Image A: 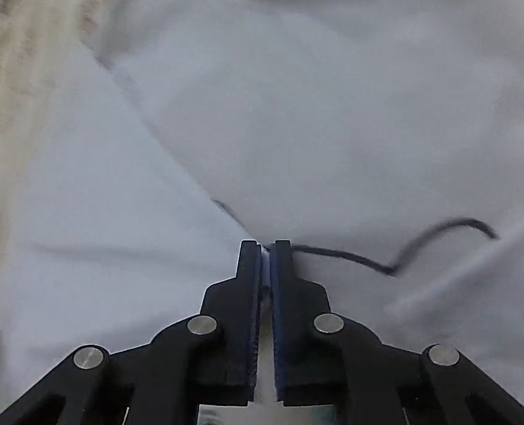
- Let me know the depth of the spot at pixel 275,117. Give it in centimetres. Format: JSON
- {"answer_cm": 14.5}
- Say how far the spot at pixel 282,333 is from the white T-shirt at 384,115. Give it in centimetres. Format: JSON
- {"answer_cm": 7.8}
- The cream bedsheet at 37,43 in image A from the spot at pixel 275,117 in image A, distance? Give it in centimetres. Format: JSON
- {"answer_cm": 46.0}
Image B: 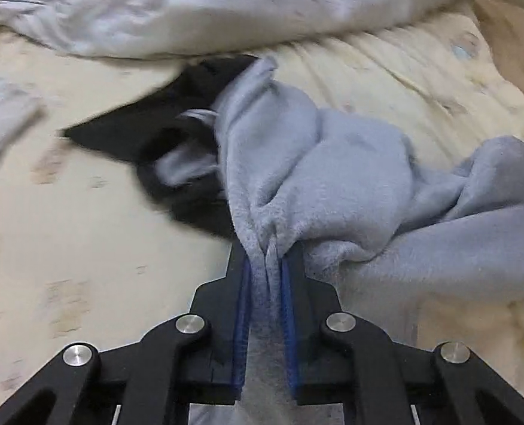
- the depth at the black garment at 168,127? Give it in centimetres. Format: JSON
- {"answer_cm": 33.6}
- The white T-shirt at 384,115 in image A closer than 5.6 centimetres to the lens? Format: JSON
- {"answer": false}
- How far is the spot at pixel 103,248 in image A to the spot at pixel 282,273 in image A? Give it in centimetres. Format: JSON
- {"answer_cm": 13.7}
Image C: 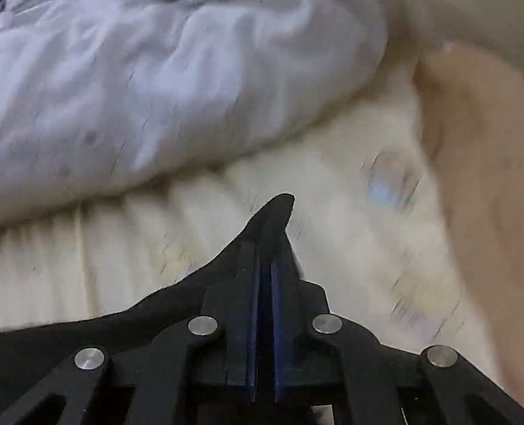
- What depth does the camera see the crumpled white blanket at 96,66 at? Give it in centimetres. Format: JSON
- {"answer_cm": 26.1}
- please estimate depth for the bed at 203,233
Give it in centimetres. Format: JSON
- {"answer_cm": 26.0}
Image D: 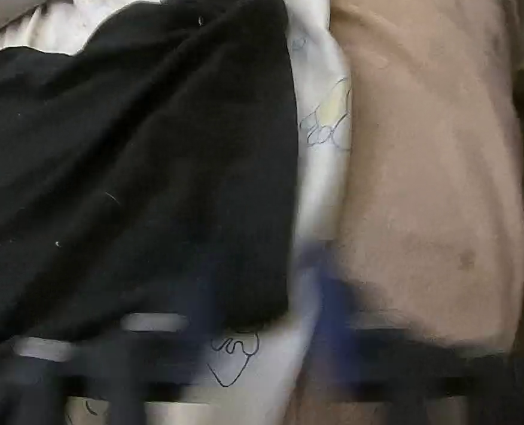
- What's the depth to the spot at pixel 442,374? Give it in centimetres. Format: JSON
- {"answer_cm": 6.0}
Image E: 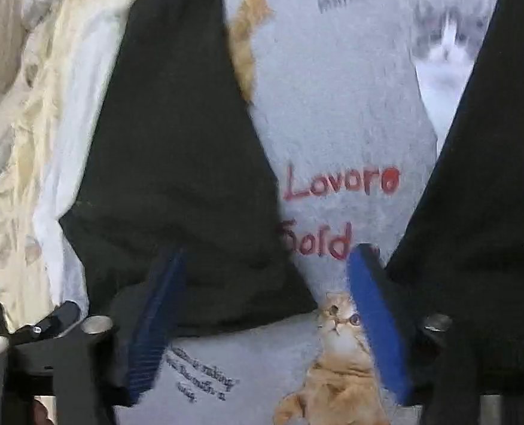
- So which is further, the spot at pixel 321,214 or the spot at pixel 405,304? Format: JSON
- {"answer": "spot at pixel 321,214"}
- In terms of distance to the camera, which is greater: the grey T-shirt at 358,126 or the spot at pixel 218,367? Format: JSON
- {"answer": "spot at pixel 218,367"}
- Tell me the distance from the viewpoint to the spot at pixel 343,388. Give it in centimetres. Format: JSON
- {"answer_cm": 12.1}
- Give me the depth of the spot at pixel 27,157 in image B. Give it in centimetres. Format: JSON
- {"answer_cm": 42.0}
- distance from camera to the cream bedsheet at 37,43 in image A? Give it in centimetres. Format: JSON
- {"answer_cm": 41.0}
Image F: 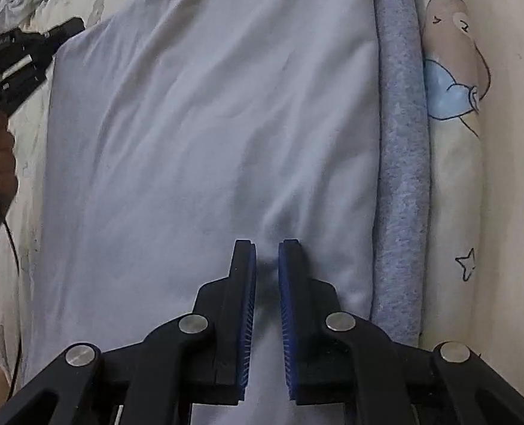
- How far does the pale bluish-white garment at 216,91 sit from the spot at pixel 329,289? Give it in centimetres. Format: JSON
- {"answer_cm": 11.2}
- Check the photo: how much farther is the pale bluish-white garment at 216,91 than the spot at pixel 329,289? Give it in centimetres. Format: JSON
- {"answer_cm": 6.7}
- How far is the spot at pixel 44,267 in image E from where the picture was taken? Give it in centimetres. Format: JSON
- {"answer_cm": 43.9}
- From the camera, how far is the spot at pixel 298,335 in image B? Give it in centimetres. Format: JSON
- {"answer_cm": 8.4}
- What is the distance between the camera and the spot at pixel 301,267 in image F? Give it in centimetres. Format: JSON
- {"answer_cm": 11.0}
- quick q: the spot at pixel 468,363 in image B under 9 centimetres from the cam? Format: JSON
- {"answer": true}
